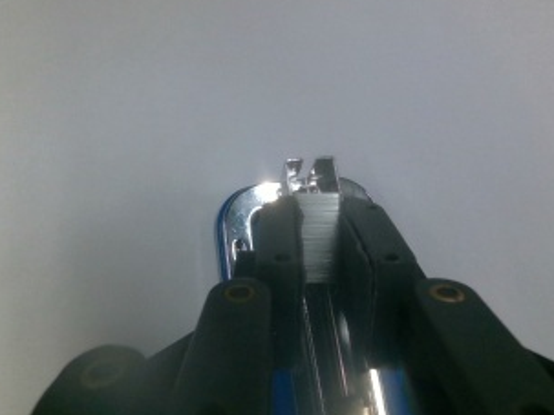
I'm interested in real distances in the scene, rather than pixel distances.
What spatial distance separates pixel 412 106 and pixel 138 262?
0.421ft

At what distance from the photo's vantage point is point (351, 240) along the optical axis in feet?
0.28

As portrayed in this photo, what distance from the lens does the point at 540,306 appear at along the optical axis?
0.14m

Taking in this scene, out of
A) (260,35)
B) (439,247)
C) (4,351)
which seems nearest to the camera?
(4,351)

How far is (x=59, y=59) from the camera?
0.17 meters

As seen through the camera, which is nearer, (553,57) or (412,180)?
(412,180)

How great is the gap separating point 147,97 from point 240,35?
0.167 ft

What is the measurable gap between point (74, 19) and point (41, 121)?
5.3 cm

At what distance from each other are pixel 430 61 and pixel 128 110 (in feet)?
0.44

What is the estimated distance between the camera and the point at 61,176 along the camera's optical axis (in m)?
0.15

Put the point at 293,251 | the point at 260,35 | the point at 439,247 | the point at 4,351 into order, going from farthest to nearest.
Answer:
the point at 260,35, the point at 439,247, the point at 4,351, the point at 293,251

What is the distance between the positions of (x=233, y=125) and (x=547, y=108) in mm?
141

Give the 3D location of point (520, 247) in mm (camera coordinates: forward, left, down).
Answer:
(152, -94, 16)

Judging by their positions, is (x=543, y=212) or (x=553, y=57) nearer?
(x=543, y=212)

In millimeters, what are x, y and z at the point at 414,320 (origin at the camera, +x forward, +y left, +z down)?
(68, -24, 20)

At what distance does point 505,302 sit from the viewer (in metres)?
0.14

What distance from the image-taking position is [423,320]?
6.4 cm

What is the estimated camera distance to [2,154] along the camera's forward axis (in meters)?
0.15

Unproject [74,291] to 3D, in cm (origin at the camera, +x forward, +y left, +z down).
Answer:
(13.5, 6.9, 2.8)

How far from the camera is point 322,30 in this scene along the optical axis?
0.597ft

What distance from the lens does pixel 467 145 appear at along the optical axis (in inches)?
6.54

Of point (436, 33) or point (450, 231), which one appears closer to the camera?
point (450, 231)

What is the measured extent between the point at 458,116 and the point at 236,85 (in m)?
0.10
